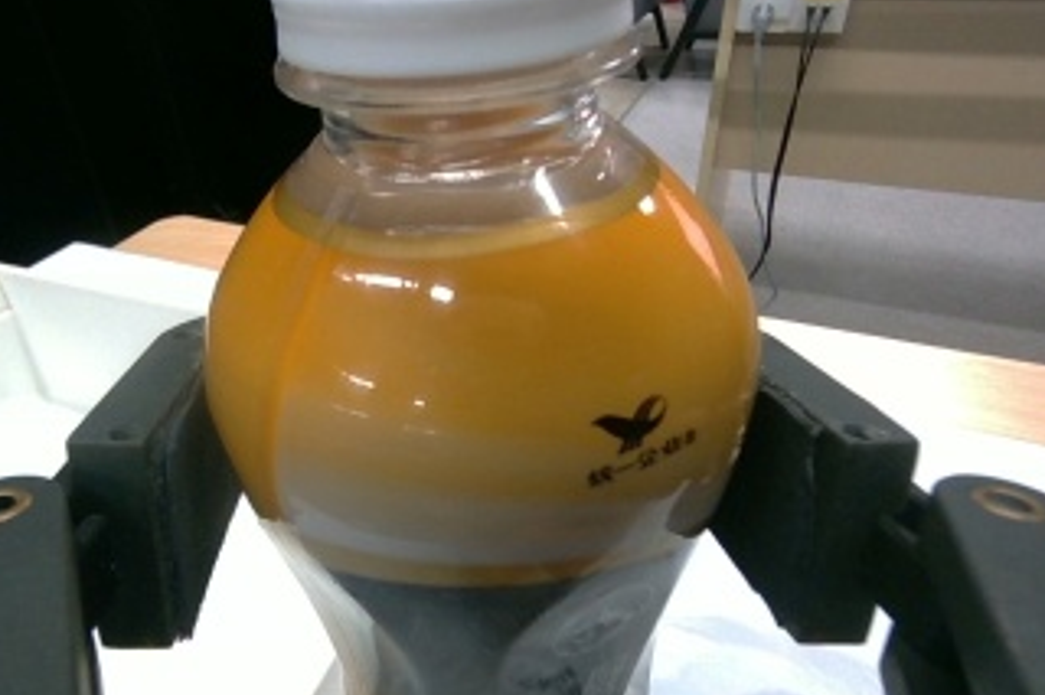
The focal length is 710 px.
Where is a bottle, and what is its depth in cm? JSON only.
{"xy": [481, 350], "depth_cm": 6.0}
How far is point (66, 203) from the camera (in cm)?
130.9
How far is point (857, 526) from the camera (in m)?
0.073
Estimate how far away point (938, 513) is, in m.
0.064
